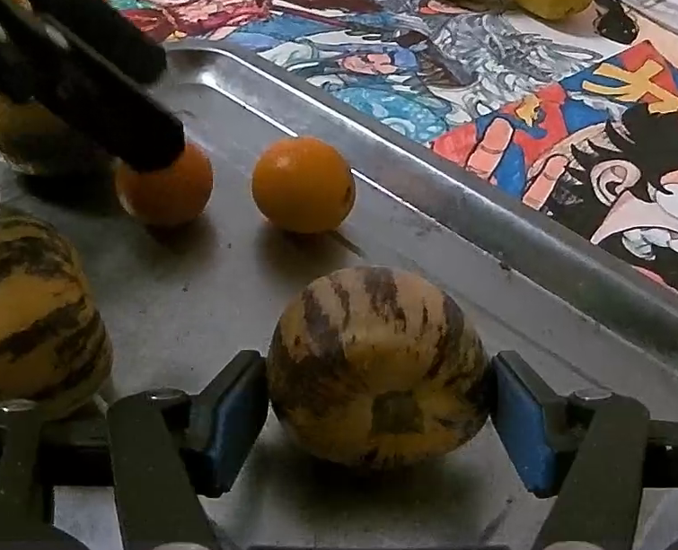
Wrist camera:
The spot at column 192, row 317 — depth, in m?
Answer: 0.208 m
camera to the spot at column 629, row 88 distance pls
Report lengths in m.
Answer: 0.322 m
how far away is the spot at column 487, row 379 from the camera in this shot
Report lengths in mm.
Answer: 136 mm
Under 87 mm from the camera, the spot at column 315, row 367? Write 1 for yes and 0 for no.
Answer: 0
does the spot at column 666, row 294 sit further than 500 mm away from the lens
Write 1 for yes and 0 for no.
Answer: 0
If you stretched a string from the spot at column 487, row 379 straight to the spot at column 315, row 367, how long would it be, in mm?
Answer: 36 mm
